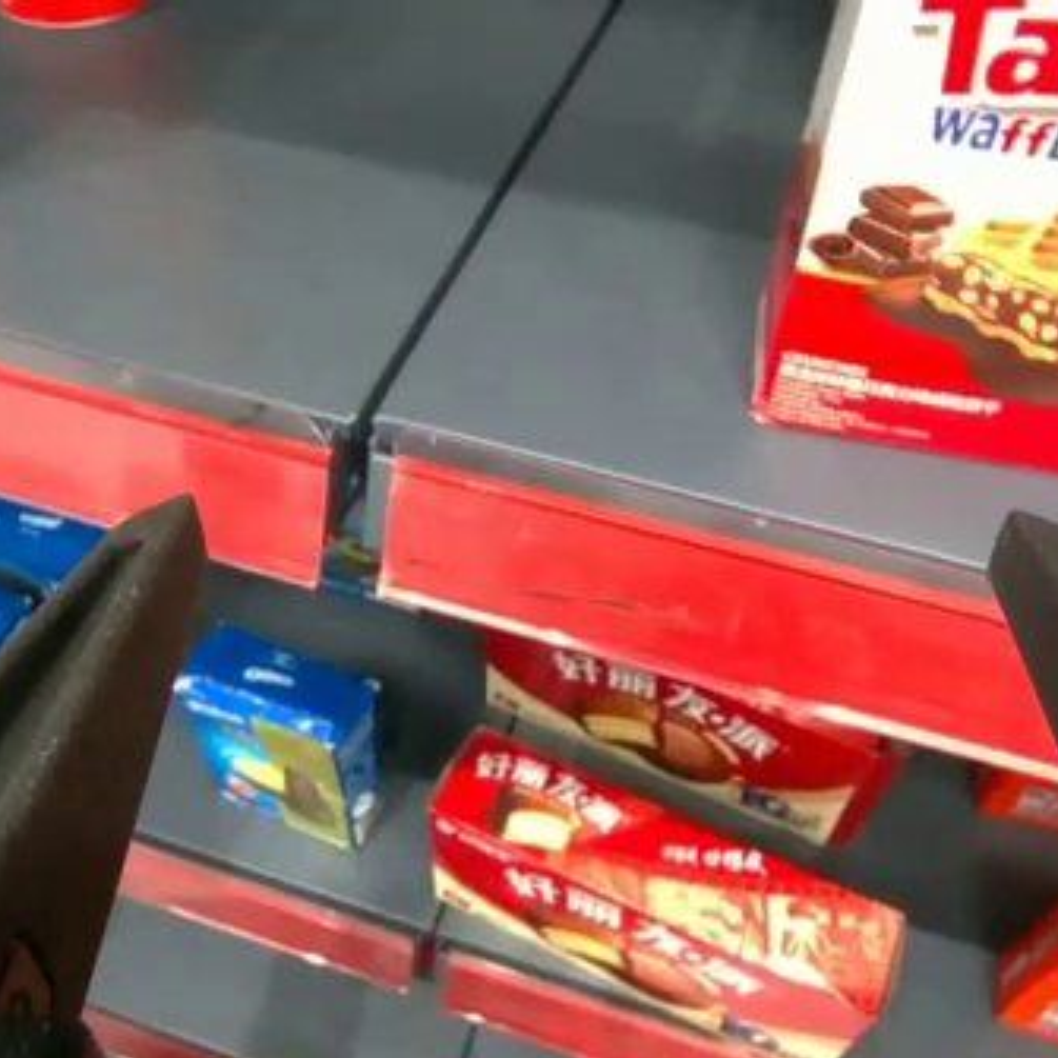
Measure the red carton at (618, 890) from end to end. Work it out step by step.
Physical size ~ 23.6 cm
Edge pixels: (434, 809), (878, 1006)
Size in the image = sqrt((878 - 434)**2 + (1006 - 809)**2) = 486 px
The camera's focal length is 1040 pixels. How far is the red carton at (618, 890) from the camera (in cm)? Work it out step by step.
Distance = focal length * physical size / size in the image = 1040 * 23.6 / 486 = 50.5 cm
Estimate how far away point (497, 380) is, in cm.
29.9
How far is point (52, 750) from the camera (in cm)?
8.5
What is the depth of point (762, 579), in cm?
26.5
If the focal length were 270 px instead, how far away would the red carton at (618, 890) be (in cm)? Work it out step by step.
Distance = focal length * physical size / size in the image = 270 * 23.6 / 486 = 13.1 cm
